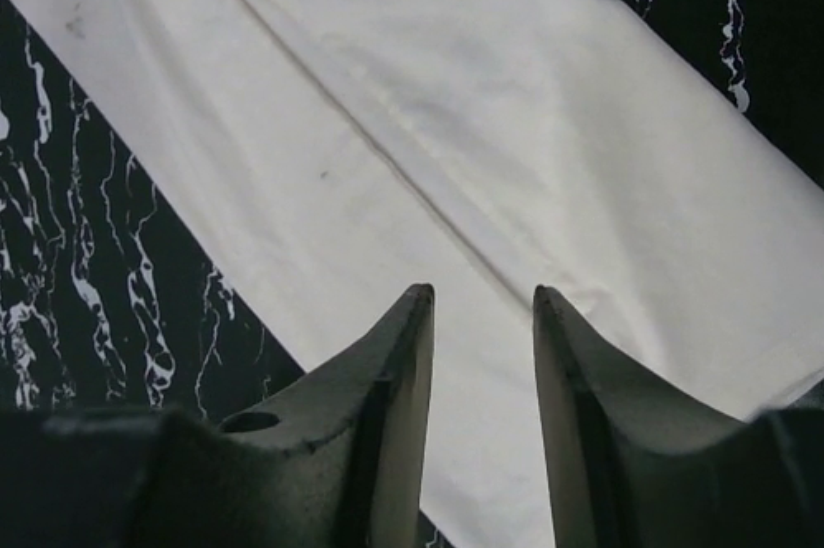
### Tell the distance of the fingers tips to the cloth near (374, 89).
0.199 m

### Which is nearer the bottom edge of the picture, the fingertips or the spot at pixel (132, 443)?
the spot at pixel (132, 443)

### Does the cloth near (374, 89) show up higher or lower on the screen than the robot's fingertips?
higher

